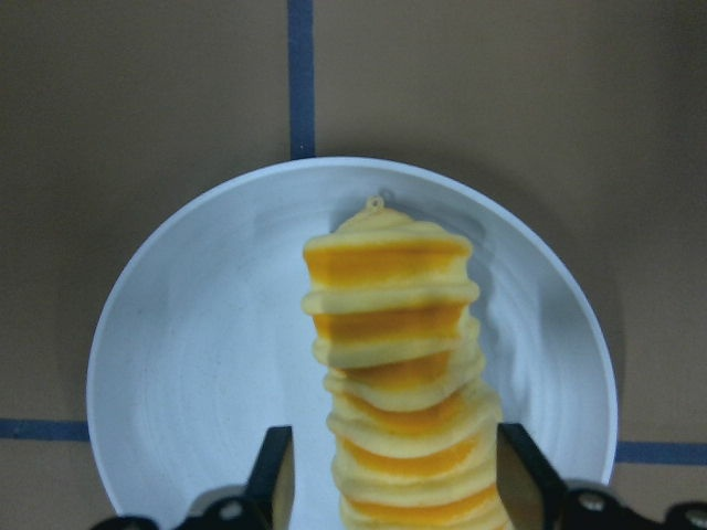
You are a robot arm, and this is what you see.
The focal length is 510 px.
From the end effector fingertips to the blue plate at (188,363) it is 4.1 in.
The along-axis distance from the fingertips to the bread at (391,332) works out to 0.5 in.
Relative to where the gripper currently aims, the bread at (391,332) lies 0.0 in left and 1.4 in up.
